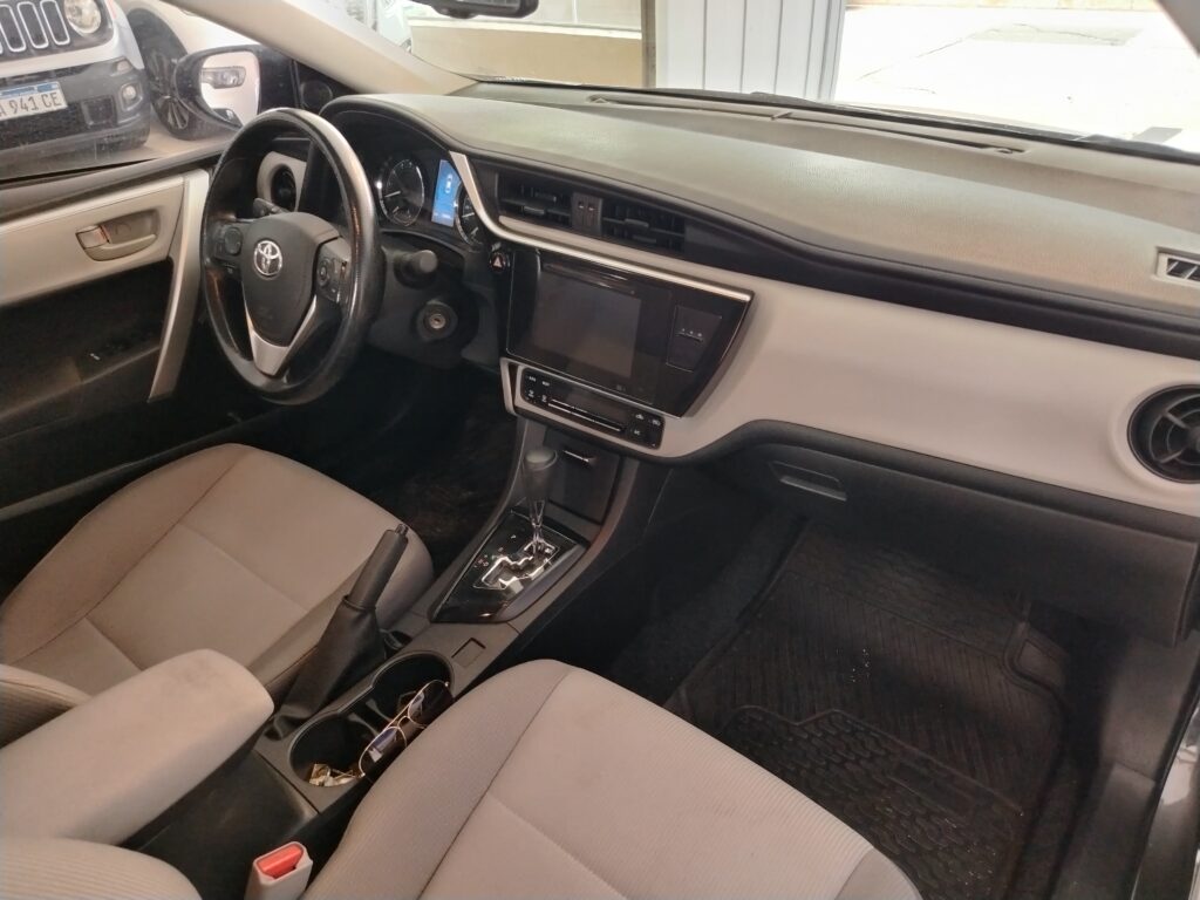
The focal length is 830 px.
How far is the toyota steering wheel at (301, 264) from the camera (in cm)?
110.1
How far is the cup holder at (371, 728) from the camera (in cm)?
95.3
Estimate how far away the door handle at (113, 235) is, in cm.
124.3
